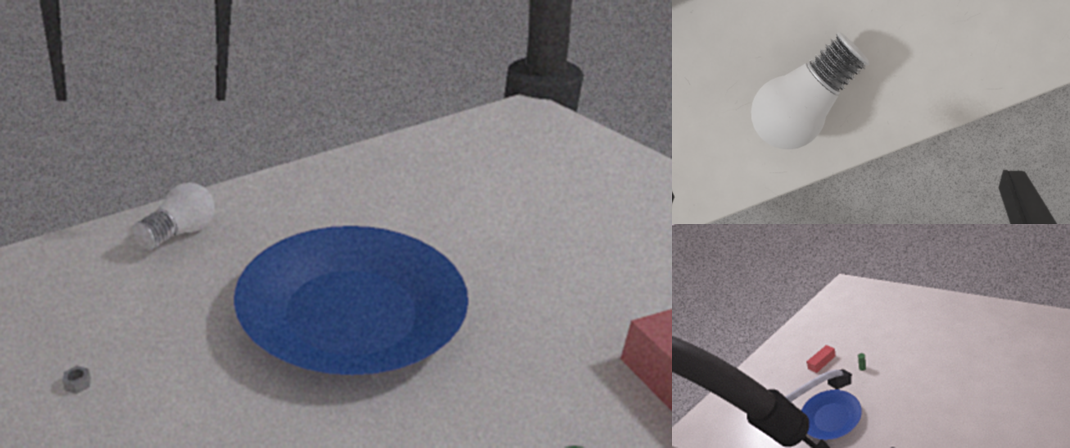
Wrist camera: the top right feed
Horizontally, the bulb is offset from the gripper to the left.
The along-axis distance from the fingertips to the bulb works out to 0.086 meters.
